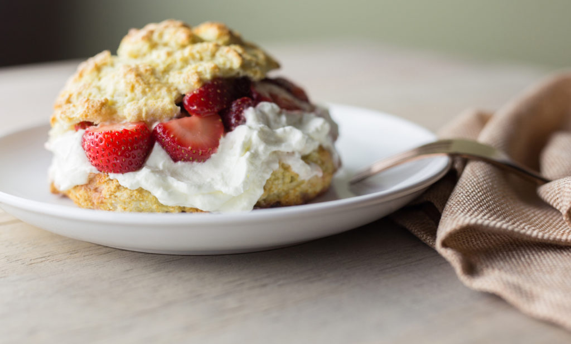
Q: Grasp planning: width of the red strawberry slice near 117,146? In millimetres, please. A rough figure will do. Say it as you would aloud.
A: twenty-two millimetres
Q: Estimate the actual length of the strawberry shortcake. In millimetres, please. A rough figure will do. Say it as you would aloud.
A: ninety-four millimetres
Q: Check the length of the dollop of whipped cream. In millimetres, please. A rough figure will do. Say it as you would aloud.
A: ninety-two millimetres
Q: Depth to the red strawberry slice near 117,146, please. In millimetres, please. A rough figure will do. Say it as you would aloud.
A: two hundred seventy-three millimetres
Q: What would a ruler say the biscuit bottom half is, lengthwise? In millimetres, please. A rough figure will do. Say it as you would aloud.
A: ninety-one millimetres
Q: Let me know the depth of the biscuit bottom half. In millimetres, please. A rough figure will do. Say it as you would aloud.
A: two hundred seventy-nine millimetres
